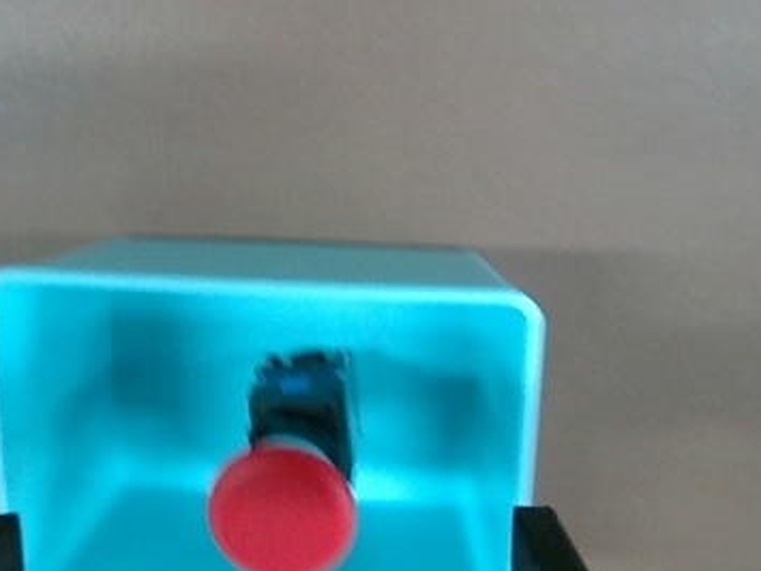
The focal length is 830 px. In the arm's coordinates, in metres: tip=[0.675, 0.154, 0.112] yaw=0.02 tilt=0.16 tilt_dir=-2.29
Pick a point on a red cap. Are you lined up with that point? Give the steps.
Red cap: pixel (277, 516)
Where the gripper would land: (334, 320)
Error right in the image ~ -0.009 m
Error up in the image ~ -0.027 m
Image right, in the arm's axes = (cos(yaw), sin(yaw)) = (cos(0.02), sin(0.02)) = (1.000, 0.020)
Image up, in the arm's axes = (-sin(yaw), cos(yaw)) = (-0.020, 1.000)
Move = error right * image right + error up * image up = -0.009 * (1.000, 0.020) + (-0.027) * (-0.020, 1.000) = (-0.008, -0.027) m
Target = tip + move = (0.675, 0.154) + (-0.008, -0.027) = (0.667, 0.127) m
Length of the move = sqrt((-0.008)**2 + (-0.027)**2) = 0.028 m
Lined up (within 0.02 m)? 0.028 >= 0.02, so no
